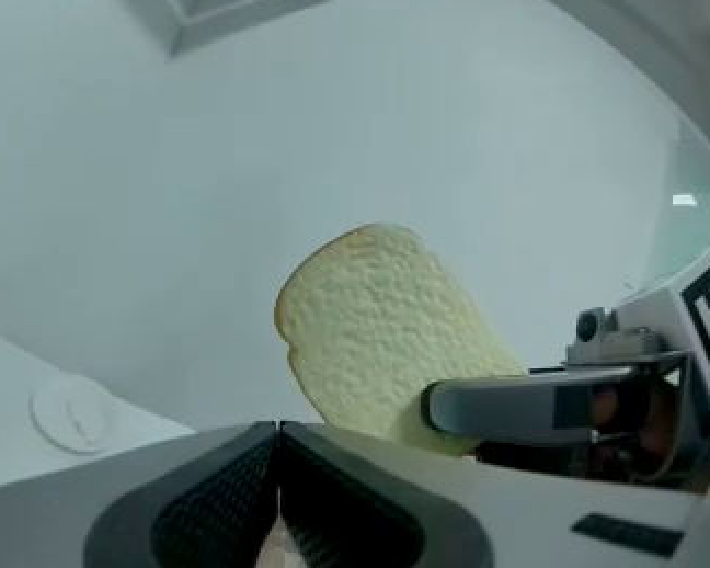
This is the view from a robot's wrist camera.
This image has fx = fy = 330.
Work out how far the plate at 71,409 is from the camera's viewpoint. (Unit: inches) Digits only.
13.9
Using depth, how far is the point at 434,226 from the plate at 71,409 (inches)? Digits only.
47.1
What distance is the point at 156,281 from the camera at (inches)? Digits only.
43.5
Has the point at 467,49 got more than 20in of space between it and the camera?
Yes.
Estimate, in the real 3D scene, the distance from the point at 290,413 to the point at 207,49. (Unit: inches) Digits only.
58.8
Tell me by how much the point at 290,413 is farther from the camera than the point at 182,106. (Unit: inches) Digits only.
12.9
